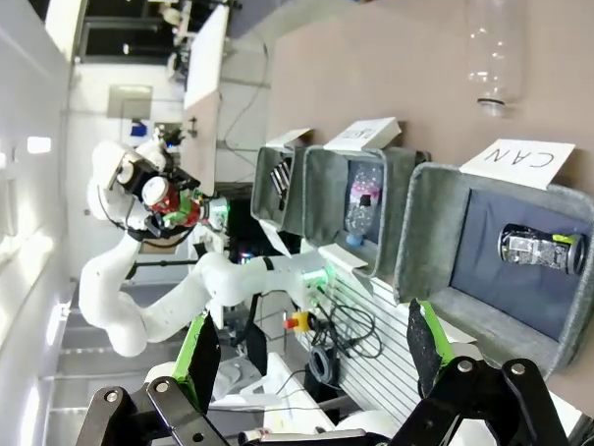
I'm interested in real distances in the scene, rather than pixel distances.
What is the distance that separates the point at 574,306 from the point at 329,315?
2.893ft

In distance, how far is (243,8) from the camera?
4105 millimetres

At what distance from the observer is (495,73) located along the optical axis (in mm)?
449

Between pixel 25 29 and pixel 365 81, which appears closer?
pixel 365 81

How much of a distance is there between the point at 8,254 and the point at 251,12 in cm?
375.4

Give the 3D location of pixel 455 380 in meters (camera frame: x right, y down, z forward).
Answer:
(0.046, 0.045, 0.089)

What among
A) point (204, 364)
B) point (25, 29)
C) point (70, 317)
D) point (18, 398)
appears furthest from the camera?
point (70, 317)

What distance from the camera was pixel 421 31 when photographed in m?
0.576

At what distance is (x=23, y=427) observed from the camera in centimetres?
206.0

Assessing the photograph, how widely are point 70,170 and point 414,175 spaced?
6.017 m

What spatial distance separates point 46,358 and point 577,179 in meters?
4.595

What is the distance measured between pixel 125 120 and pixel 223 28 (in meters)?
4.202

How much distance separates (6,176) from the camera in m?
2.507

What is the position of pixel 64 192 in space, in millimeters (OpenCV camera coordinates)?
(-3813, -533, 5018)

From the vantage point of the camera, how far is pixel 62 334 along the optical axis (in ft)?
12.544

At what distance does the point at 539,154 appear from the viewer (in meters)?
0.352

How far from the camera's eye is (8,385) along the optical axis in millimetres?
2042

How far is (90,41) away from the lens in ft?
15.296

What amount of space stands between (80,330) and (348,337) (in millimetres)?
4437

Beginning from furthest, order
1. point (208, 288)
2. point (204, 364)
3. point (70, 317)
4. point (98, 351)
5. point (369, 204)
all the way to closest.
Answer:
1. point (70, 317)
2. point (98, 351)
3. point (208, 288)
4. point (369, 204)
5. point (204, 364)

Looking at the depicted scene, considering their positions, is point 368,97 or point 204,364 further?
point 368,97

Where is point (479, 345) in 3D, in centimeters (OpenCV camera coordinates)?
(24.3, 16.0, 41.4)

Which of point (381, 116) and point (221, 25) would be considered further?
point (221, 25)
